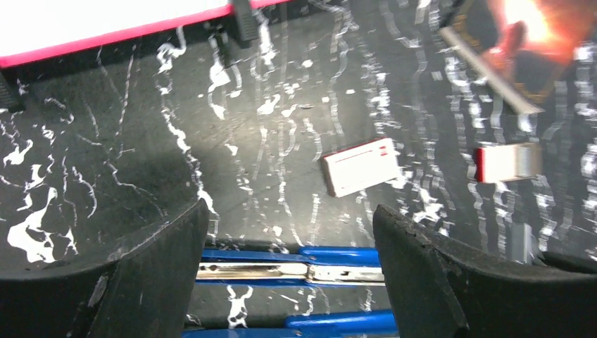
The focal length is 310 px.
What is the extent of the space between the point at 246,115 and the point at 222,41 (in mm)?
63

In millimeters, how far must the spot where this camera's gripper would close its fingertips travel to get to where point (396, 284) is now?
59

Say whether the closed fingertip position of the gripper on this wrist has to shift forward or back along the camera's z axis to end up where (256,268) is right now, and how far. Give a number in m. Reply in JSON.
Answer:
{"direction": "forward", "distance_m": 0.097}

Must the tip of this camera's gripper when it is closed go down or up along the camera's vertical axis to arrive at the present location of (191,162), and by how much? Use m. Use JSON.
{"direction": "up", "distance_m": 0.026}

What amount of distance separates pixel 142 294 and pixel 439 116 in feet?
1.044

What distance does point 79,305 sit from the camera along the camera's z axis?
6.2cm

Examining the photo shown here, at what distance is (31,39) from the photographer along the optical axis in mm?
177

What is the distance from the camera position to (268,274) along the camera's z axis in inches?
9.83

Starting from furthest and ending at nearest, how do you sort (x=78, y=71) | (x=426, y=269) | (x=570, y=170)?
1. (x=570, y=170)
2. (x=78, y=71)
3. (x=426, y=269)

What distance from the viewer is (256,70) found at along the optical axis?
0.263 meters

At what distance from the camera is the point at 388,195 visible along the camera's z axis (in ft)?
1.005

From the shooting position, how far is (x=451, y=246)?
91mm

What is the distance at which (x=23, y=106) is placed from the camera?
0.196 m

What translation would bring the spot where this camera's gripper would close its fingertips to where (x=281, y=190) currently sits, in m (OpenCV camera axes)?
(-0.008, -0.001, 0.125)

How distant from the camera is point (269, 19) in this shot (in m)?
0.263

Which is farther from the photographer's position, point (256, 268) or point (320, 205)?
point (320, 205)

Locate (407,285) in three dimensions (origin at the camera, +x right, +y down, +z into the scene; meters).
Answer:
(0.040, 0.039, 0.105)

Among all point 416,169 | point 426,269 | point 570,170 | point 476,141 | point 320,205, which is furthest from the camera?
point 570,170

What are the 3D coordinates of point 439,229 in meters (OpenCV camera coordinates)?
(0.158, 0.063, 0.327)

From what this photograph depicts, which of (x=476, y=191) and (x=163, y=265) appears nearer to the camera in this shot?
(x=163, y=265)

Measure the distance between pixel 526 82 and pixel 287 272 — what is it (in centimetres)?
32.6

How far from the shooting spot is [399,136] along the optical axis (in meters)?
0.306

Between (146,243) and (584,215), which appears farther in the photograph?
(584,215)

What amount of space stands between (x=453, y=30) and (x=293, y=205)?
9.49 inches

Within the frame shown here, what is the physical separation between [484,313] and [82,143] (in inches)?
10.42

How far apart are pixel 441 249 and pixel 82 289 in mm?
90

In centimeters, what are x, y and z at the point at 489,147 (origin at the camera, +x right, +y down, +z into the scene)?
(22.0, -2.7, 33.7)
